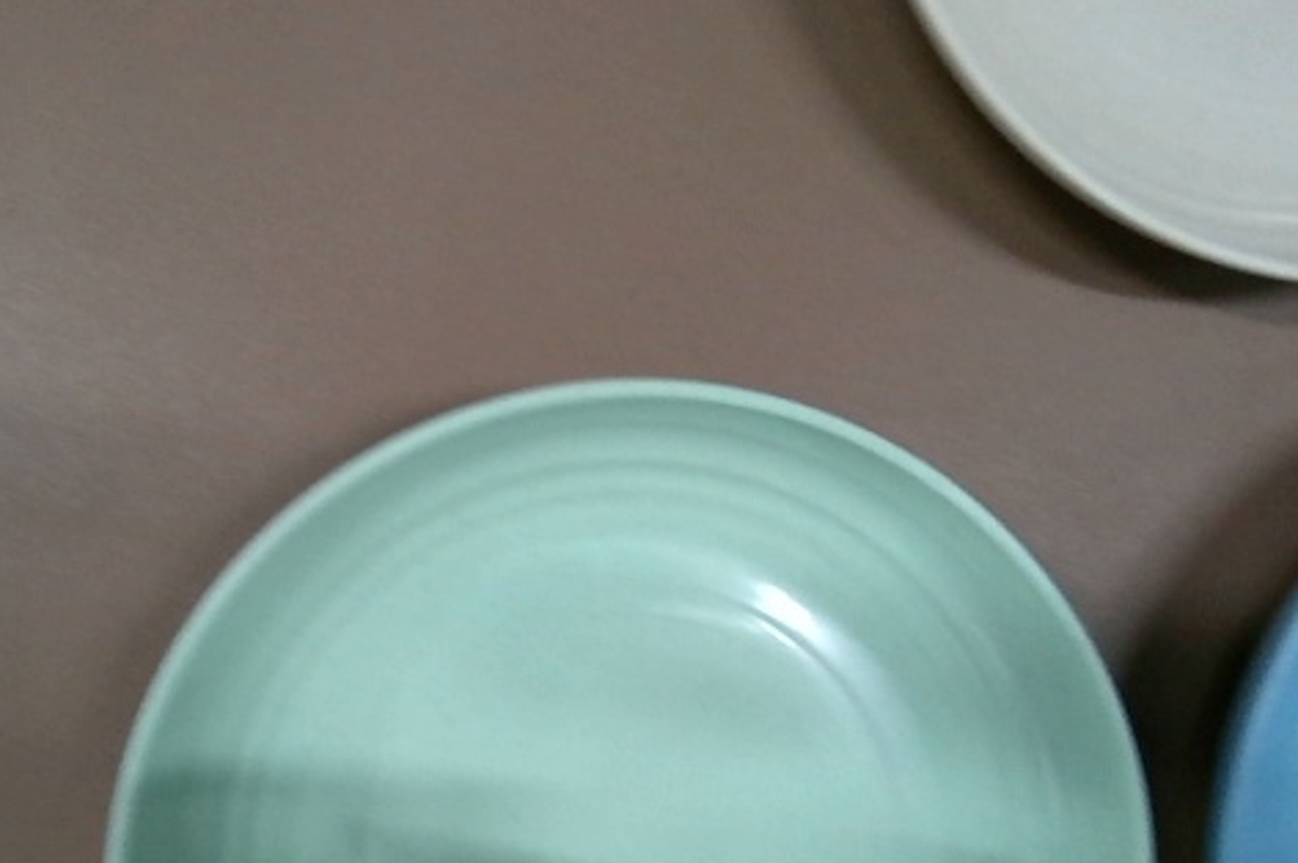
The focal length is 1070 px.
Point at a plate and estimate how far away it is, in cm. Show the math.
Position in the image: (666, 663)
Edge pixels: (116, 801), (1142, 801)
Size in pixels = 1142 - 116 = 1026 px
Physical size: about 19.4 cm
Depth = focal length * physical size / size in pixels = 1070 * 19.4 / 1026 = 20.2 cm
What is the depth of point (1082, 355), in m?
0.224
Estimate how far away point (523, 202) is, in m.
0.218
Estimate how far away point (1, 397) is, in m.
0.217
